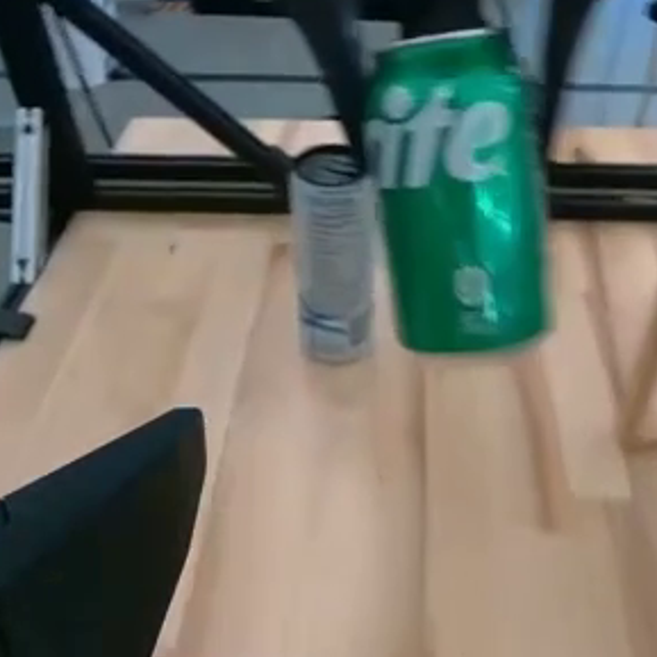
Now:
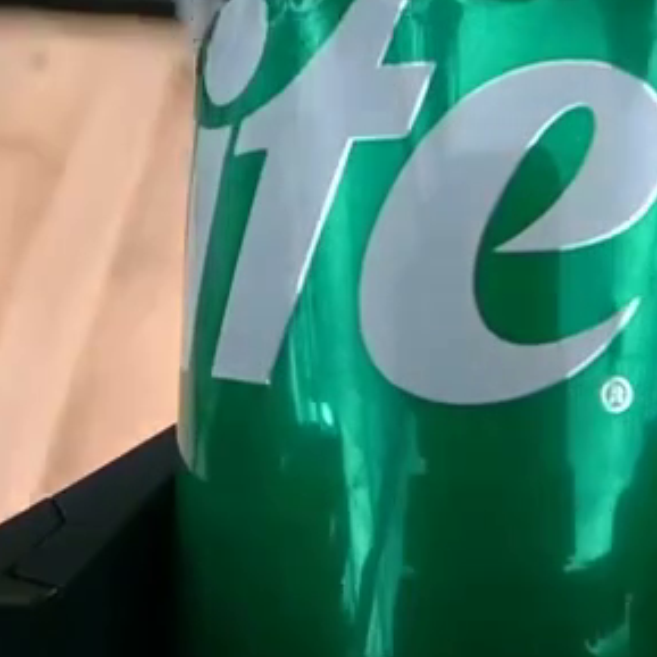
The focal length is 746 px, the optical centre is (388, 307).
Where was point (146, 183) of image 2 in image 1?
[256, 333]
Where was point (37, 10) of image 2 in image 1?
[167, 210]
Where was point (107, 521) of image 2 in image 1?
on the gripper
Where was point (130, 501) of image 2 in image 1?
on the gripper
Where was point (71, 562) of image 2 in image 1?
on the gripper
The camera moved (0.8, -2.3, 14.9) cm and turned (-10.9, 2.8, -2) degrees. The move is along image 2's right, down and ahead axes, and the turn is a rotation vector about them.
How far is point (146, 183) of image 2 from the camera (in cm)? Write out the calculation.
Same point in image 1: (256, 333)
Lens distortion: small
With the camera's turn undone = (256, 333) rotated by (10.9, -2.8, 2) degrees = (218, 184)
Disparity in x = 218 - 146 = 72 px
Pixels from centre = 218 - 388 = -170 px
Depth = (focal length · move right - pixels from centre · move ahead) / disparity = (746 · 0.8 - (-170) · 14.9) / 72 = (596.8 - (-2533)) / 72 = 3129.8 / 72 = 43.5 cm
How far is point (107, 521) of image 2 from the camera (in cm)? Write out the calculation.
Same point in image 1: it moves with the camera, so can't triangulate
Depth by eye ≈ 7.0 cm
